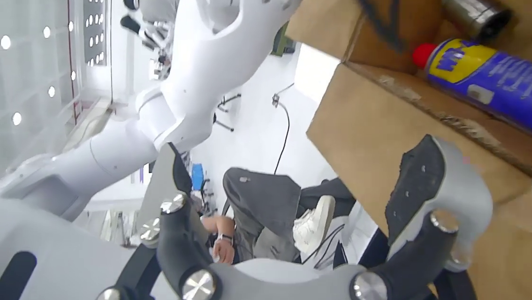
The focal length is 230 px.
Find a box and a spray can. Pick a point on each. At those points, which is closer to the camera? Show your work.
Box: pixel (360, 119), depth ≈ 26.8 cm
Spray can: pixel (506, 94), depth ≈ 21.5 cm
Compare the depths: 21.5 < 26.8
Closer to the camera: spray can
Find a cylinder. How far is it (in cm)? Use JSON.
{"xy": [476, 8], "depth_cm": 25.6}
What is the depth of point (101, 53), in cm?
527.2
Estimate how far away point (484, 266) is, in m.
0.155
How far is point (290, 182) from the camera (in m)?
0.915
